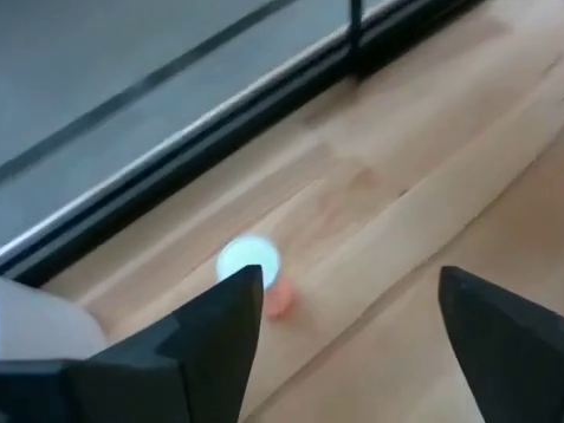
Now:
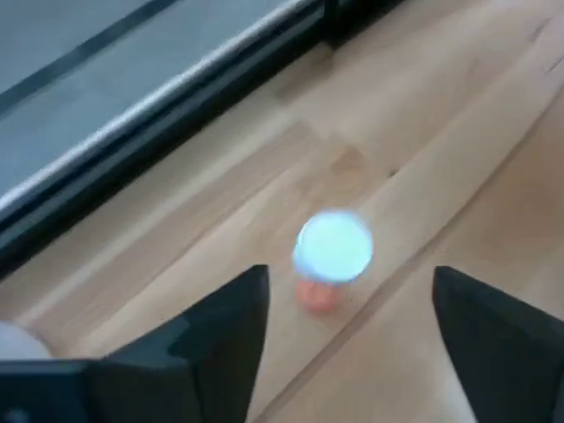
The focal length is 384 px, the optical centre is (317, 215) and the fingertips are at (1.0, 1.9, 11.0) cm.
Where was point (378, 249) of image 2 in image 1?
[386, 259]
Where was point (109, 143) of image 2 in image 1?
[161, 158]
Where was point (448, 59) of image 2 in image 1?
[464, 90]
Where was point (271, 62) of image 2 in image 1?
[302, 91]
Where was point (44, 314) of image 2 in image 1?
[99, 296]
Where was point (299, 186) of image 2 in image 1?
[319, 199]
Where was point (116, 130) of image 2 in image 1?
[168, 147]
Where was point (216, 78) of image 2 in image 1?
[254, 105]
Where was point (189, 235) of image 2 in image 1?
[224, 236]
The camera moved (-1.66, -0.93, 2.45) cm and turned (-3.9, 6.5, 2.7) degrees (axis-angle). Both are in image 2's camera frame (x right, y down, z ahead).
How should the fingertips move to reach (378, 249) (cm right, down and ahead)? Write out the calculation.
Match in image 1: (386, 259)
Lens distortion: small
Without the rotation = (386, 259) rotated by (3.9, -6.5, -2.7) degrees = (343, 230)
Shift in x = 343 - 378 = -35 px
Pixels from centre = 343 - 317 = 26 px
Depth = (focal length · move right - pixels from centre · move ahead) / shift = (384 · (-1.66) - 26 · 2.45) / (-35) = (-637.44 - 63.7) / (-35) = -701.14 / (-35) = 20.0 cm
Right of the camera = (x - centre x) · depth / focal length = (378 - 317) · 20.0 / 384 = 3.2 cm
Down from the camera = (y - centre y) · depth / focal length = (249 - 215) · 20.0 / 384 = 1.8 cm
From the fingertips = (right, down, depth) - fingertips = (3.2, 1.8, 20.0) - (1.0, 1.9, 11.0) = (2.2, -0.1, 9.0) cm
If I closed now, would that point be between the fingertips? no
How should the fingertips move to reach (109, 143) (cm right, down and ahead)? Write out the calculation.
Match in image 1: (161, 158)
Lens distortion: small
Without the rotation = (161, 158) rotated by (3.9, -6.5, -2.7) degrees = (102, 136)
Shift in x = 102 - 109 = -7 px, too small to triangulate
Depth by eye ≈ 20.4 cm
Right of the camera ≈ -11.2 cm
Down from the camera ≈ -3.8 cm
From the fingertips = (right, down, depth) - fingertips = (-11.2, -3.8, 20.4) - (1.0, 1.9, 11.0) = (-12.2, -5.7, 9.4) cm
If I closed now, would that point be between the fingertips? no
